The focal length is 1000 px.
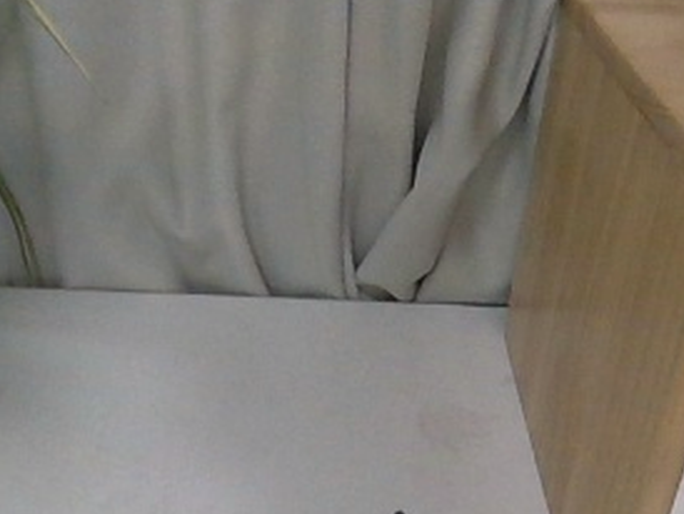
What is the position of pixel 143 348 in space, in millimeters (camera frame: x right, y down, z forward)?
(-117, 54, 583)

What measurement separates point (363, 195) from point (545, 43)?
5.18 inches

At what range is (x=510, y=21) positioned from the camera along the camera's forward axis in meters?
0.527

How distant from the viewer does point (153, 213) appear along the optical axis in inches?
24.01

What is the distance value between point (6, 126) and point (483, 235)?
0.289 meters

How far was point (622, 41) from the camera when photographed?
0.430m

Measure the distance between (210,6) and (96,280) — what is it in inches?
7.51

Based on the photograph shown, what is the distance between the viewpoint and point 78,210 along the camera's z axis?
1.977 feet

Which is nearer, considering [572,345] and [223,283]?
[572,345]

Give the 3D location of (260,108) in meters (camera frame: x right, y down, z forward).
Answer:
(-0.046, -0.082, 0.575)

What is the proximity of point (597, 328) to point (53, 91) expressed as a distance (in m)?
0.323

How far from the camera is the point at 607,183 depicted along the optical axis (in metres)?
0.418

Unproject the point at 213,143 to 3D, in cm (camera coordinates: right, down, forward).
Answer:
(-7.4, -6.4, 58.3)

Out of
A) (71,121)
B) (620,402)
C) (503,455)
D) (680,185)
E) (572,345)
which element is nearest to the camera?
(680,185)

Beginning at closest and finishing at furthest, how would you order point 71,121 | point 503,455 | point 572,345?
point 572,345 < point 503,455 < point 71,121

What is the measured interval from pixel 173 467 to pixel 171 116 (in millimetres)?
208

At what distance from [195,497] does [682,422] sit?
9.42 inches

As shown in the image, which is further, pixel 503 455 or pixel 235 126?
pixel 235 126

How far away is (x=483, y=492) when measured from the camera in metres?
0.486

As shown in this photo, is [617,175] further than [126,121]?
No

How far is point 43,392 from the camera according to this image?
0.534 m

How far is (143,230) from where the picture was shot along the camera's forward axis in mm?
618

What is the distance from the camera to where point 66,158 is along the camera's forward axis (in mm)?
582
